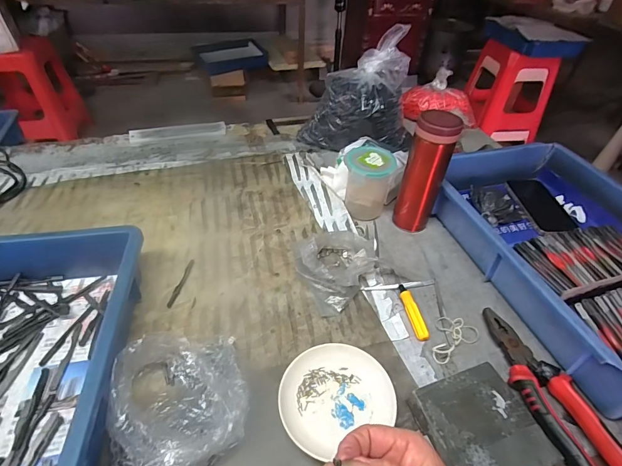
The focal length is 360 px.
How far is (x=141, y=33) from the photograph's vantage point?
2.37 metres

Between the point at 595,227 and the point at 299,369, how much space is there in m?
0.54

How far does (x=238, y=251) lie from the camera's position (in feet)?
1.78

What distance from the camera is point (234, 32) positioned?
2.48 meters

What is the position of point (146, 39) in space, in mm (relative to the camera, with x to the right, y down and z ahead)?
(-1100, -1292, 2407)

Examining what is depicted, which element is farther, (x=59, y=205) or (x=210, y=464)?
(x=59, y=205)

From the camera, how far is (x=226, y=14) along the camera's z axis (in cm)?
234.6

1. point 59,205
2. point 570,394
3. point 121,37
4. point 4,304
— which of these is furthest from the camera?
point 121,37

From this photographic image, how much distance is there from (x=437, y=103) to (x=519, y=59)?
1451mm

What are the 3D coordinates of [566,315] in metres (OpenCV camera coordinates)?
(0.282, 0.092, 0.398)

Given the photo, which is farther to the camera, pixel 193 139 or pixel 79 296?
pixel 193 139

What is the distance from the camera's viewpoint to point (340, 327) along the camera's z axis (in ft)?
1.50

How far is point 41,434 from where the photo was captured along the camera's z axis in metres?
0.34

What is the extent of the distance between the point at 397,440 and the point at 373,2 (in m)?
2.78

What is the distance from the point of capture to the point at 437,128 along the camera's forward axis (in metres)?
0.49

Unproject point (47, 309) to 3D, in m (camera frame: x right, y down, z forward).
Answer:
(-0.323, 0.093, 0.442)

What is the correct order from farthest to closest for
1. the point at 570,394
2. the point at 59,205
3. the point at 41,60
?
1. the point at 41,60
2. the point at 59,205
3. the point at 570,394

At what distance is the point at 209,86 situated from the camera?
233.6 centimetres

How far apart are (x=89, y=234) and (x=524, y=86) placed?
7.895 feet

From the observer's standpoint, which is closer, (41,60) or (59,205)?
(59,205)

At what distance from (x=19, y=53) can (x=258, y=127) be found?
4.803 feet

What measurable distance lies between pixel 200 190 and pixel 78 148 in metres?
0.29

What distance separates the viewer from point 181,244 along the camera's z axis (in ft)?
1.81
